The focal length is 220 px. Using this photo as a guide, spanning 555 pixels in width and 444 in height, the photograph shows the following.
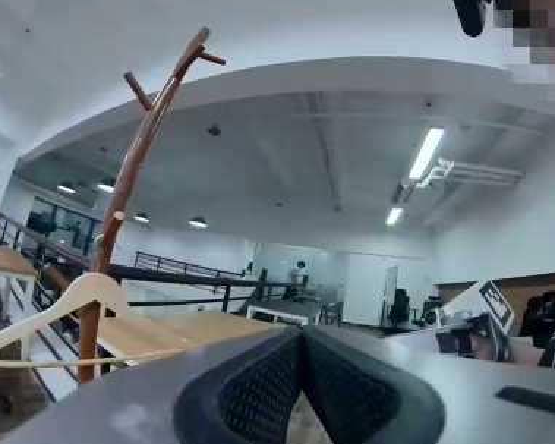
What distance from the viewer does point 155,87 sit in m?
1.314

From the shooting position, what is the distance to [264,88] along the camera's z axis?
3.746ft

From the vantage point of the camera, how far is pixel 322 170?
4.378m

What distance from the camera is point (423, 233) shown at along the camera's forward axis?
5411 mm

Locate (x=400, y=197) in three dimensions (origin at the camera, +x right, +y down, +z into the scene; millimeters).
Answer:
(2157, -439, 3529)

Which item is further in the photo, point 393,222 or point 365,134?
point 393,222

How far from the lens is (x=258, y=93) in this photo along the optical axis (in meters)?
1.184

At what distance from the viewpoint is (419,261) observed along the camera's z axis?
5290 mm

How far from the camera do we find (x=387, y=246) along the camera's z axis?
5.583 meters

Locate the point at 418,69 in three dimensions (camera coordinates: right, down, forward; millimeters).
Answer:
(642, -714, 785)

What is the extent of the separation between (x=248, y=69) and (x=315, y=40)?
0.385 metres

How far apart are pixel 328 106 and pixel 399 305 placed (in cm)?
506.3

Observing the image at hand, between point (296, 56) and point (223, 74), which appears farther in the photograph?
point (223, 74)

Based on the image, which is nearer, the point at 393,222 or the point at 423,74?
the point at 423,74

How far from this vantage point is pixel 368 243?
18.735 feet

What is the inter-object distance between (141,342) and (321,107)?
10.004 ft

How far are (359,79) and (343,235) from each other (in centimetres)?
525.2

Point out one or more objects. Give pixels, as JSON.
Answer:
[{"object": "hanger", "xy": [44, 318]}]
